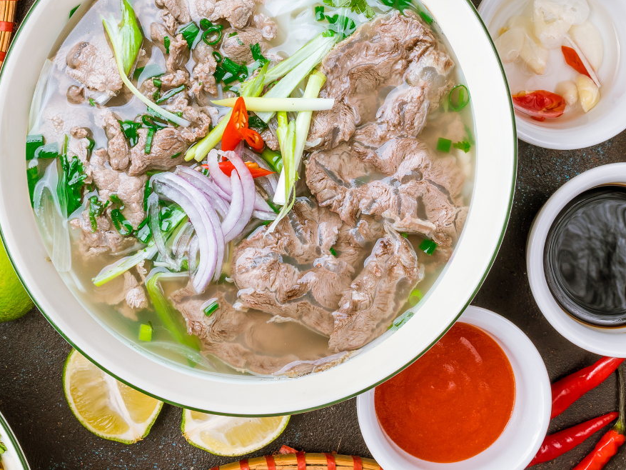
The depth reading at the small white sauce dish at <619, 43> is 10 inches.
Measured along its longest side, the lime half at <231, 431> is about 2 inches.
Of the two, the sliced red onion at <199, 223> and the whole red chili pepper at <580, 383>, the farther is the whole red chili pepper.
